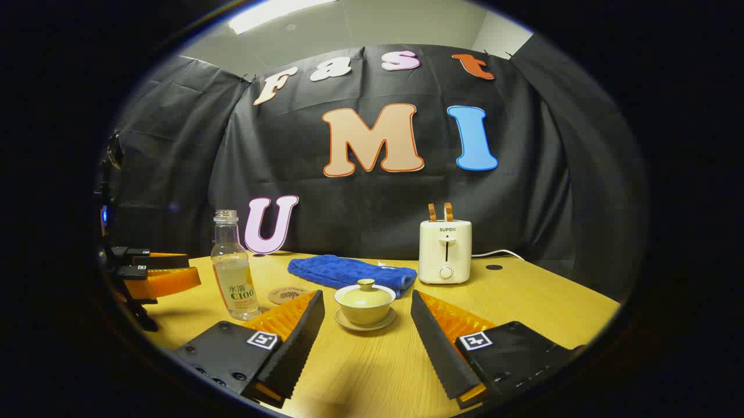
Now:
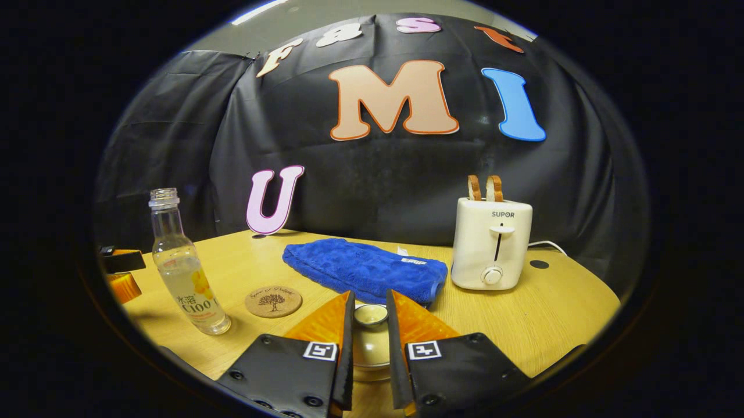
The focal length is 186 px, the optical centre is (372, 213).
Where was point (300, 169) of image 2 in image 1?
[295, 199]
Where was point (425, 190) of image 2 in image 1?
[398, 215]
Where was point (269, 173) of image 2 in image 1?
[266, 200]
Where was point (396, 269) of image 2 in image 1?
[377, 272]
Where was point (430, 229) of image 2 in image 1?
[403, 246]
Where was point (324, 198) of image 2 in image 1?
[316, 223]
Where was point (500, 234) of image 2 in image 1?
[446, 243]
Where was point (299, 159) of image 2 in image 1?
[294, 190]
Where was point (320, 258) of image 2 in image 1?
[320, 267]
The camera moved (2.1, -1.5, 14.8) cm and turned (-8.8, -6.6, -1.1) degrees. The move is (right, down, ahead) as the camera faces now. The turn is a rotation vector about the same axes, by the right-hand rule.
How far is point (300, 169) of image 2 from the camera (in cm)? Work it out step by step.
Match in image 1: (295, 199)
Lens distortion: too large to triangulate
Depth ≈ 64.1 cm
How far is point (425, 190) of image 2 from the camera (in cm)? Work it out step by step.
Match in image 1: (398, 215)
Lens distortion: small
With the camera's turn undone = (398, 215) rotated by (8.8, 6.6, 1.1) degrees = (421, 187)
Shift in x = 421 - 425 = -4 px, too small to triangulate
Depth ≈ 53.6 cm
